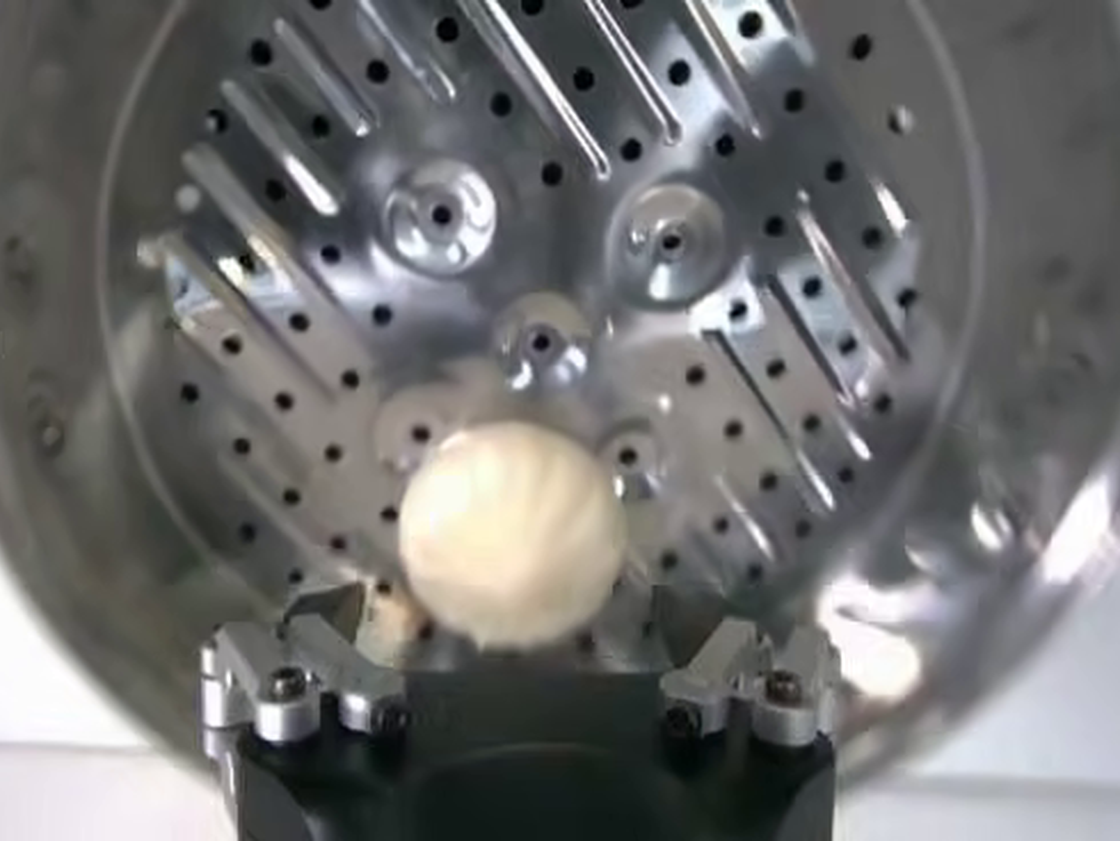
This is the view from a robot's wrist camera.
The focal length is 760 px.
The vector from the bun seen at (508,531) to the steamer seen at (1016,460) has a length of 5.9 inches.
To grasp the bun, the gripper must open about 2.8 inches.
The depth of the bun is 9.0 inches.
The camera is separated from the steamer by 8.7 inches.
